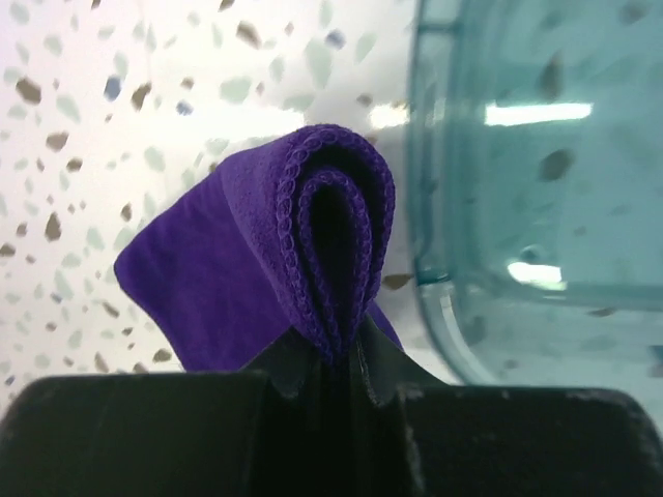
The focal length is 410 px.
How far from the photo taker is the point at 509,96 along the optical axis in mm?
224

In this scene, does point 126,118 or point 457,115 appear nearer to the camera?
point 457,115

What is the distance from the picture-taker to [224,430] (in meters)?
0.031

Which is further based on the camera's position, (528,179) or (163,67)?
(163,67)

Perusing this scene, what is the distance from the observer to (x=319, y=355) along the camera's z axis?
91mm

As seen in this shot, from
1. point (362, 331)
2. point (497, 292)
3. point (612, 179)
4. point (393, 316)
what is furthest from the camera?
point (393, 316)

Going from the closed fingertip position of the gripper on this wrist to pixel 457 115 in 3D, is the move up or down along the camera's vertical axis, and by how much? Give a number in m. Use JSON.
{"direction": "up", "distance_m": 0.098}

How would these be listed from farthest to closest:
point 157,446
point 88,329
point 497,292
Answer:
point 88,329
point 497,292
point 157,446

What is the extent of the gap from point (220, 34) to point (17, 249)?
252mm

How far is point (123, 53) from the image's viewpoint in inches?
10.44

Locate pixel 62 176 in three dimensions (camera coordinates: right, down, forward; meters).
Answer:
(-0.210, -0.059, 0.305)

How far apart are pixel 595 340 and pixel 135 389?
0.945ft

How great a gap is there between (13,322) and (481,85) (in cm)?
42.7

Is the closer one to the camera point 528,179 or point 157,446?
point 157,446

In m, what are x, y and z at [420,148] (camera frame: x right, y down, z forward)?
(0.048, -0.064, 0.243)

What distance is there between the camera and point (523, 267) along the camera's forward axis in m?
0.251

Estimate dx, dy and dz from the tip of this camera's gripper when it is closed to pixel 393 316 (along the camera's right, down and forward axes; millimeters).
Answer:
(38, 24, 131)

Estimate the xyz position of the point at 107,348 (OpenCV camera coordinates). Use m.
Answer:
(-0.200, 0.081, 0.348)

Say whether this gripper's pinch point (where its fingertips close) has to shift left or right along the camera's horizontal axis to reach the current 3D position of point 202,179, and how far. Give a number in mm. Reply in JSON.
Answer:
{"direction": "left", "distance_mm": 93}

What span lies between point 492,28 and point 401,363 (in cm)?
20.8

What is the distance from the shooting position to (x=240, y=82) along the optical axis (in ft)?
0.835

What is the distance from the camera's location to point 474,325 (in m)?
0.270

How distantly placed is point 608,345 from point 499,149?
14.2 cm

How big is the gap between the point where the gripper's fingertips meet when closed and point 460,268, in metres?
0.136

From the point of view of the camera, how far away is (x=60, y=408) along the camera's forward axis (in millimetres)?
32

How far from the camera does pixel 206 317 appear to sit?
29.8 cm

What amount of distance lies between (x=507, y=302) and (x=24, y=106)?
366 mm
